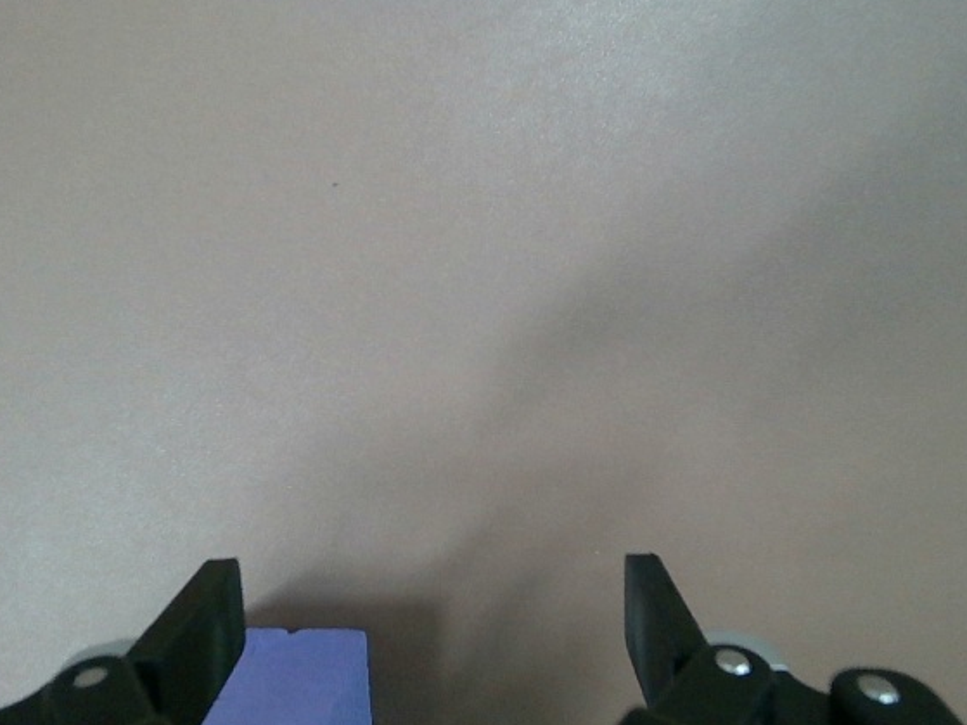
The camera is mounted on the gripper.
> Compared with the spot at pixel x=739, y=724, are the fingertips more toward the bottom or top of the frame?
top
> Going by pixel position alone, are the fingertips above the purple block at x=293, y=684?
yes
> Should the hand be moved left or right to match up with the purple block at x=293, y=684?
left
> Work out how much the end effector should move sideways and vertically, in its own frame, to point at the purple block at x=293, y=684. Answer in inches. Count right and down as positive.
[-2.0, 2.6]
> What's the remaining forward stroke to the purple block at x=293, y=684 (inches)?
1.9
